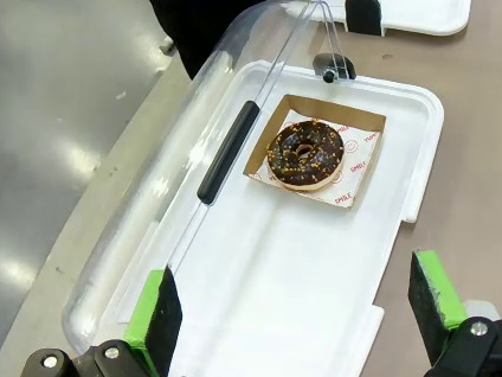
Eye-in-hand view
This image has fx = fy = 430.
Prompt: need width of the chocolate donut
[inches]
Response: 3.6 in.

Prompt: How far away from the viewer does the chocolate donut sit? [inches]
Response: 20.2 in.

